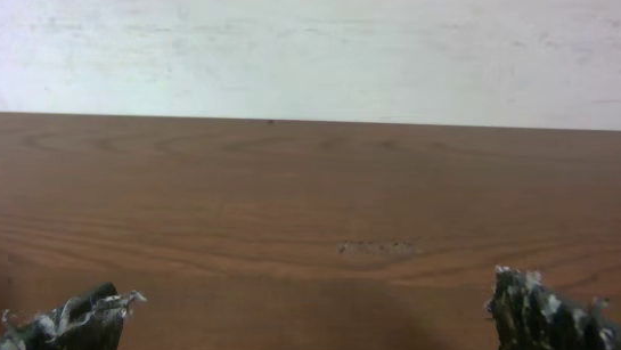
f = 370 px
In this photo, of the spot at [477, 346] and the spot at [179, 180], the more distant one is the spot at [179, 180].
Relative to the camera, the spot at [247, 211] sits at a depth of 400 mm.
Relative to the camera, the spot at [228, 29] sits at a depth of 545 mm.
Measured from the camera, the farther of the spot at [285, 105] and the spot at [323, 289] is the spot at [285, 105].
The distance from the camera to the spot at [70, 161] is 480 mm.
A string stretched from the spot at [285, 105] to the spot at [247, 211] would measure 252 mm.
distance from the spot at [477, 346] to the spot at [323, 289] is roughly 123 mm
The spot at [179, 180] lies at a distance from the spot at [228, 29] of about 246 mm.
